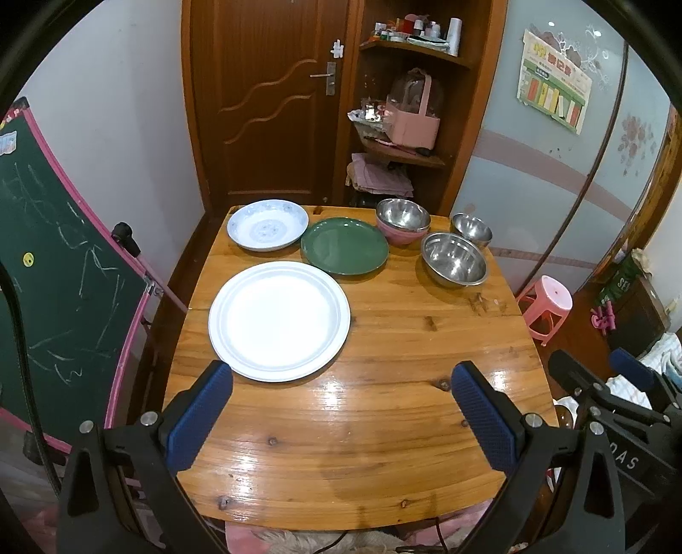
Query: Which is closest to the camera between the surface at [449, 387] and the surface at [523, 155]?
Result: the surface at [449, 387]
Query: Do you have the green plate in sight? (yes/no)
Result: yes
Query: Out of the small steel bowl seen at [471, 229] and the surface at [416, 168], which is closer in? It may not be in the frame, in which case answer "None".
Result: the small steel bowl seen at [471, 229]
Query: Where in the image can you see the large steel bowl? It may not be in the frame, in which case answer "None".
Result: [454, 264]
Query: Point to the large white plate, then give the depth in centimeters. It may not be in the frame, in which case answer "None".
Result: [279, 320], 42.1 cm
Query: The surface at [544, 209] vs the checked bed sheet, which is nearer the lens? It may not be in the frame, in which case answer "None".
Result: None
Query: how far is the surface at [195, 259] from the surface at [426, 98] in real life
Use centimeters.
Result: 144.9 cm
